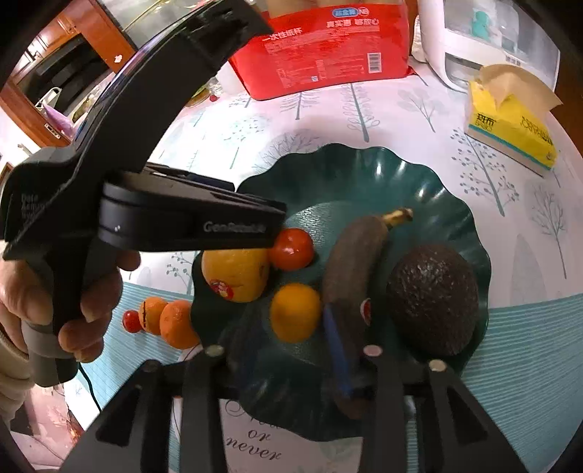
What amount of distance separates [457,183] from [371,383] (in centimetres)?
21.0

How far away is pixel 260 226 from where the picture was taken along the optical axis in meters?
0.10

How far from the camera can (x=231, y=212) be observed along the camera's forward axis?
0.08 metres

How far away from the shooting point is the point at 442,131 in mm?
199

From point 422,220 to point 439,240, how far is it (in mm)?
22

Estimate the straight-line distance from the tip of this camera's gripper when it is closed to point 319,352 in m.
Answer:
0.05

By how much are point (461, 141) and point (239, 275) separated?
0.931 ft

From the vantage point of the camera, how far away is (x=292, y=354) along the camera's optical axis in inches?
6.16

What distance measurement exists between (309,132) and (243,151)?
90 mm

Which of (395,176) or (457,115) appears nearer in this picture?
(395,176)

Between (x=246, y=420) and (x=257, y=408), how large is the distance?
0.04 metres

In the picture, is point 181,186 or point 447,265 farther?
point 447,265

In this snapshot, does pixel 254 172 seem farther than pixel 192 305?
Yes

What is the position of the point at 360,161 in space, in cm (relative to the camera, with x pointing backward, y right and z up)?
(-18.7, 6.2, 8.2)

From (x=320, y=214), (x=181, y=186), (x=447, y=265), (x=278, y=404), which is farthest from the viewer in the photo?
(x=320, y=214)

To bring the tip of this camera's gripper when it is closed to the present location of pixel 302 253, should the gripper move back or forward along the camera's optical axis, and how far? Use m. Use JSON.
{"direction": "forward", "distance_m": 0.032}

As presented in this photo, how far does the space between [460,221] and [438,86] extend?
291 millimetres

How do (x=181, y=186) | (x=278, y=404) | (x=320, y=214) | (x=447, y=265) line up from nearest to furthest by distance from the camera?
1. (x=181, y=186)
2. (x=447, y=265)
3. (x=278, y=404)
4. (x=320, y=214)

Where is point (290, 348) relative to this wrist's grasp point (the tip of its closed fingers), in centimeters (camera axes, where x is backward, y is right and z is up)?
(-3.0, -0.3, -3.9)

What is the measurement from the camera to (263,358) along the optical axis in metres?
0.16

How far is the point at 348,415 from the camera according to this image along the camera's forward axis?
4.41 inches

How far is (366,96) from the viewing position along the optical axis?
256 millimetres

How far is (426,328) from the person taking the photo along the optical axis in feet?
0.33

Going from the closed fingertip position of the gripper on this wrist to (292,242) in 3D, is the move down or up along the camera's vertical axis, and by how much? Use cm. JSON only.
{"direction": "up", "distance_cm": 4.2}

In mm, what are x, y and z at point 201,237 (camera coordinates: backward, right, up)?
(-73, -32, 5)

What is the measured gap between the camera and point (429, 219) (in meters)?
0.15

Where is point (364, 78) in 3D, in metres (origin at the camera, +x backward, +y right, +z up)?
(-0.268, 0.116, 0.279)
